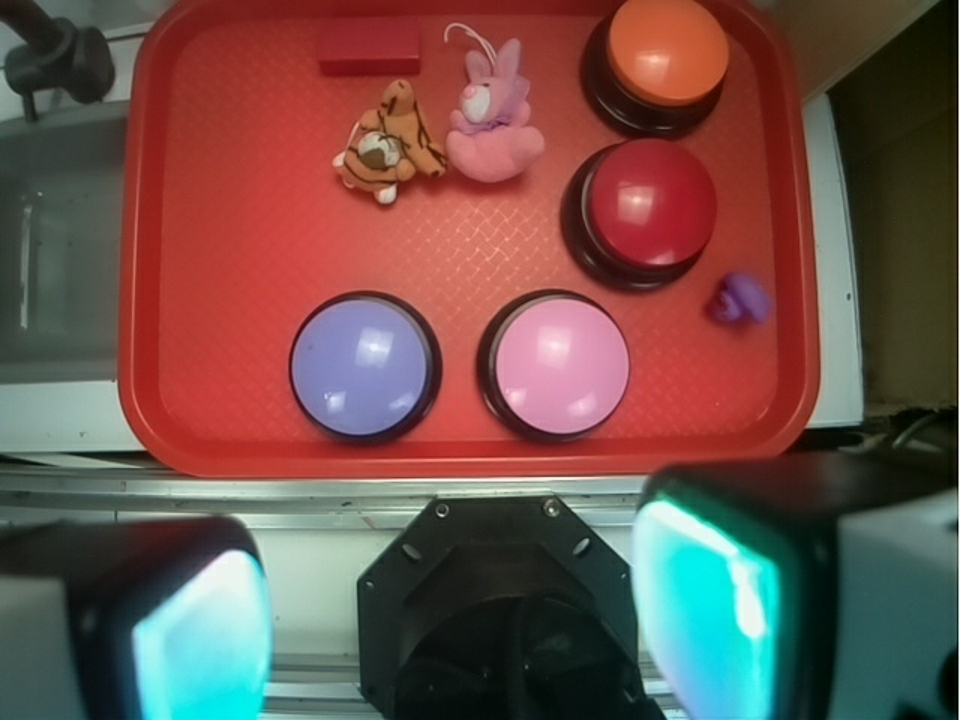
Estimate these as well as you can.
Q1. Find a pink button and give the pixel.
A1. [555, 366]

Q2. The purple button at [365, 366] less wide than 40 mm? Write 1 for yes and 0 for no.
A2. 0

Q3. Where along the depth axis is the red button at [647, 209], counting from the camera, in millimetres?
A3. 257 mm

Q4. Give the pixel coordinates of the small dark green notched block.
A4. I'd need a view that shows the small dark green notched block, and this one doesn't.

